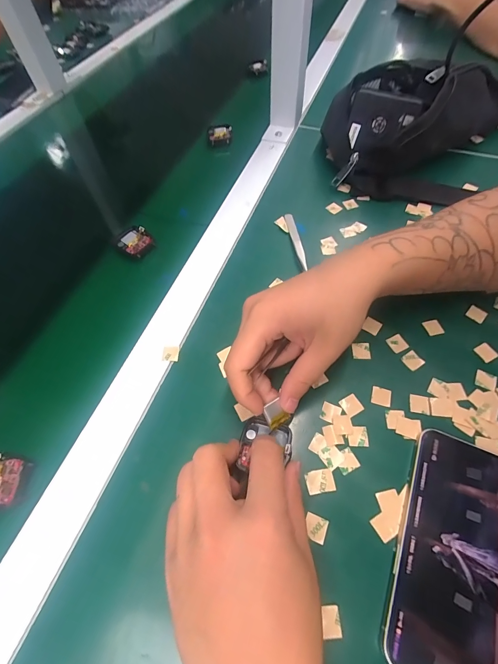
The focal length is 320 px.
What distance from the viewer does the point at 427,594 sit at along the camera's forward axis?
19.5 cm

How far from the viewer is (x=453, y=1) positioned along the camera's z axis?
72.1cm

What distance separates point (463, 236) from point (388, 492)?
0.206m

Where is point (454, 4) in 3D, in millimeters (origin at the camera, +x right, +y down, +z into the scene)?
(469, -748, 732)

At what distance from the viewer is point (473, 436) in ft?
0.818

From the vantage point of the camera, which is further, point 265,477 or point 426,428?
point 426,428

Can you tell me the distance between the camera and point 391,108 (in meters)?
0.365

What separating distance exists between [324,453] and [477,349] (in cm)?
17.3

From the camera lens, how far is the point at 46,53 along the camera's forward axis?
56.0cm

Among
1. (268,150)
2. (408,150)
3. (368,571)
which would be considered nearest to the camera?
(368,571)

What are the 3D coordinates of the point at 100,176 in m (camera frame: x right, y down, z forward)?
(-0.346, -0.362, 0.746)

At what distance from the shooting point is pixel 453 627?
0.611ft

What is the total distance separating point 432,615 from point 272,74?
59.9 cm

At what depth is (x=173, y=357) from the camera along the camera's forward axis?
29.0cm

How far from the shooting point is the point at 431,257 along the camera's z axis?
0.248 metres

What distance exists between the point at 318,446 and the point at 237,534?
11.1cm

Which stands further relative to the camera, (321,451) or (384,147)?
(384,147)

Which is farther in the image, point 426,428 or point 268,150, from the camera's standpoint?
point 268,150

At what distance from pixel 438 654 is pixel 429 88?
532 millimetres

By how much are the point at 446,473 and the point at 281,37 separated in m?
0.528

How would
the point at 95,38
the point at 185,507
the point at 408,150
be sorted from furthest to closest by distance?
1. the point at 95,38
2. the point at 408,150
3. the point at 185,507

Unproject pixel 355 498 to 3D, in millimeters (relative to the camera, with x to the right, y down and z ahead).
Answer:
(76, 119, 229)

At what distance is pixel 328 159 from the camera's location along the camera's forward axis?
1.443 ft
